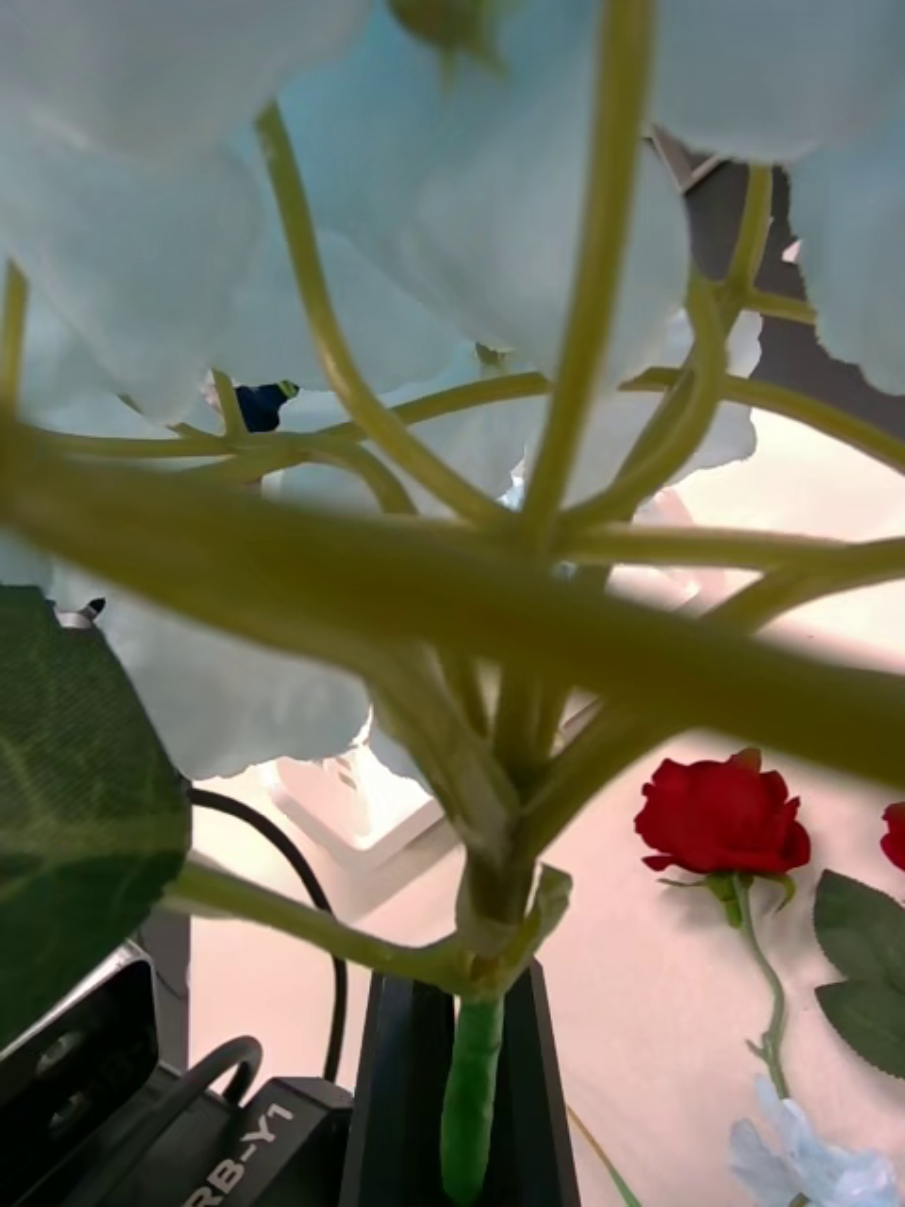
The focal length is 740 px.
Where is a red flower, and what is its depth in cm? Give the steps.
Location: (734, 815)
Endpoints: (641, 812), (796, 812)
Size in pixels = 796 - 641 = 155 px
True size ≈ 8.2 cm
Distance from the camera = focal length × true size / size in pixels = 740 × 8.2 / 155 = 39.1 cm
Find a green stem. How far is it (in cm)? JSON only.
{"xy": [772, 1041], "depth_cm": 36.1}
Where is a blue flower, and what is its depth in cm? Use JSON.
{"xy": [806, 1166], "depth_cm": 32.2}
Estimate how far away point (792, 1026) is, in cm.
36.0
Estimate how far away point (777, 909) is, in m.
0.40
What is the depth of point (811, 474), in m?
0.60
